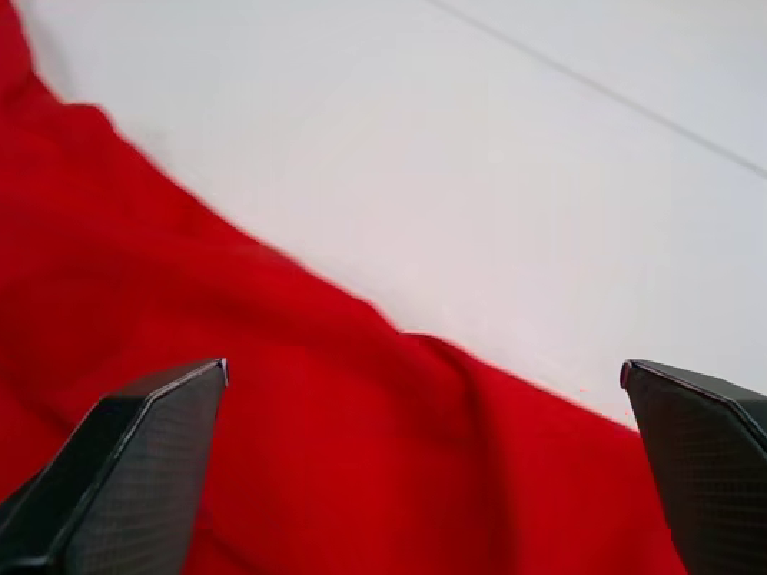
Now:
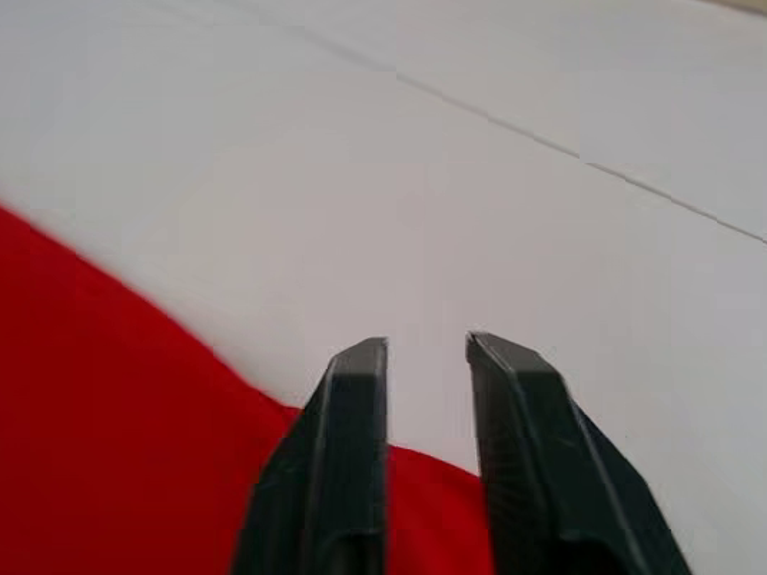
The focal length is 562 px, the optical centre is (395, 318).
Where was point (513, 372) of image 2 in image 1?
on the gripper
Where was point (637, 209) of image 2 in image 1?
out of view
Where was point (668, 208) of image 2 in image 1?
out of view
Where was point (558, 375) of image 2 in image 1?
on the gripper
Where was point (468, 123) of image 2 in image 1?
[713, 104]
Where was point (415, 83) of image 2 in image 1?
[658, 54]
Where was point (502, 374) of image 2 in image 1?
on the gripper
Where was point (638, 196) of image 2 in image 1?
out of view
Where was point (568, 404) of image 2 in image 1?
on the gripper
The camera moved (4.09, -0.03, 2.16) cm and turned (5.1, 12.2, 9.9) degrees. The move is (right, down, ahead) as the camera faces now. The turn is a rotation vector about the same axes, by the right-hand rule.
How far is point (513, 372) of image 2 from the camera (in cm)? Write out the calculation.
Same point in image 1: it moves with the camera, so can't triangulate
Depth ≈ 7.3 cm
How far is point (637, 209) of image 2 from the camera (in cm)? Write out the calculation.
Same point in image 1: out of view, so can't triangulate
Depth ≈ 26.0 cm
